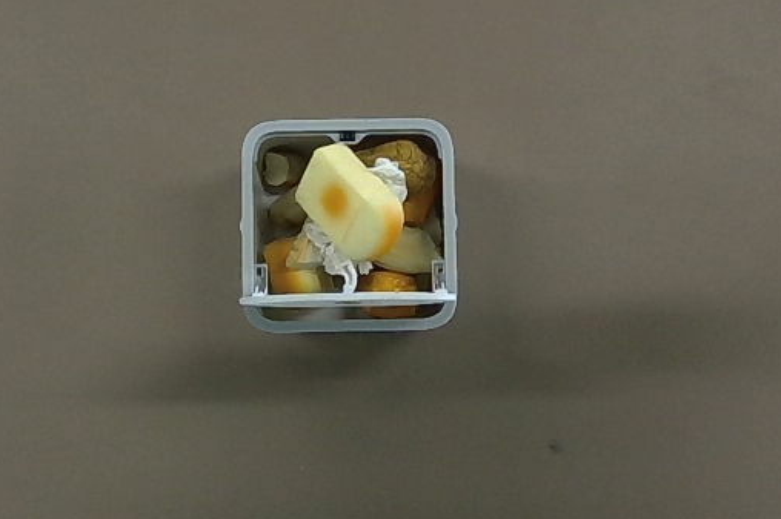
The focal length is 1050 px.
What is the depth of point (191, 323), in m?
0.85
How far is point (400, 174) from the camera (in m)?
0.75
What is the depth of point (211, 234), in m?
0.85
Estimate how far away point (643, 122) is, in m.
0.86
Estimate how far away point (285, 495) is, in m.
0.83
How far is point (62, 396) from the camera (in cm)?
84.0
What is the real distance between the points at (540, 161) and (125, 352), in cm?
36.9
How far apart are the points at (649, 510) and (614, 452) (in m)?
0.05
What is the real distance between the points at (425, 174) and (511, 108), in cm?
14.4
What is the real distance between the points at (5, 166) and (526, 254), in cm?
43.1
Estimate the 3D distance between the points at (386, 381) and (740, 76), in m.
0.39
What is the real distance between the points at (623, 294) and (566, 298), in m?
0.05
